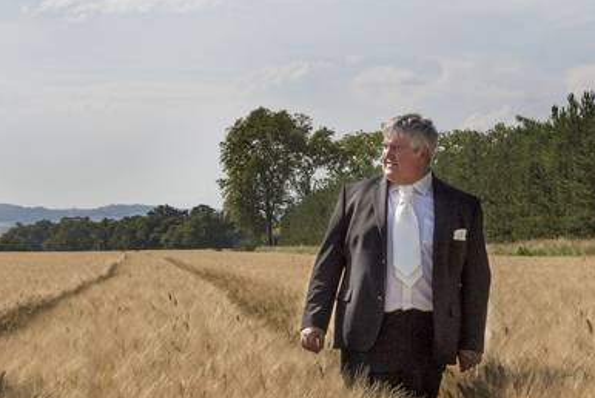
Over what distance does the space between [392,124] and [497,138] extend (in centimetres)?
6031

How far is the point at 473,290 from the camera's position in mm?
4985

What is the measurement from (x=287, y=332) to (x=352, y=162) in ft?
206

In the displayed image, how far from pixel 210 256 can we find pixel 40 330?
32123 millimetres

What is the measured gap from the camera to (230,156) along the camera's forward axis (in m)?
69.8

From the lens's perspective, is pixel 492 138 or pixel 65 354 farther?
pixel 492 138

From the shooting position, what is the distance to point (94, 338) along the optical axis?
7158 mm

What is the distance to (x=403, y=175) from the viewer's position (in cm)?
477

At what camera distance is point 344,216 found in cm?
508

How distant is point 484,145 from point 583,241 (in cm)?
1710

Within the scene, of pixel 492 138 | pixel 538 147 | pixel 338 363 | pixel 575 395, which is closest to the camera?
pixel 575 395

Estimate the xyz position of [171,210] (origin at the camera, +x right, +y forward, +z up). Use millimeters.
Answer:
(-9894, 78030, -944)

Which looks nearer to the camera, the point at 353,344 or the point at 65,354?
the point at 353,344

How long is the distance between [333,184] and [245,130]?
718cm

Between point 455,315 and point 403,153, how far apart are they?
83 cm

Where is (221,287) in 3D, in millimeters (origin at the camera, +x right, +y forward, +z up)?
(-1349, 17559, -1559)

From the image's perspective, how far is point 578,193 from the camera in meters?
46.3

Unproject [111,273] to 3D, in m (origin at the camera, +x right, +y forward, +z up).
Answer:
(-4.33, 22.98, -1.76)

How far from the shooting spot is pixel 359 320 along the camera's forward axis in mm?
4883

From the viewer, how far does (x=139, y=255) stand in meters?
46.7

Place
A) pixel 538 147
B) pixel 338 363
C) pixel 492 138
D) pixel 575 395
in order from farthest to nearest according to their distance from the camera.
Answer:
pixel 492 138
pixel 538 147
pixel 338 363
pixel 575 395

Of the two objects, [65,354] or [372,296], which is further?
[65,354]

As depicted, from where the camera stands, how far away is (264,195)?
227ft
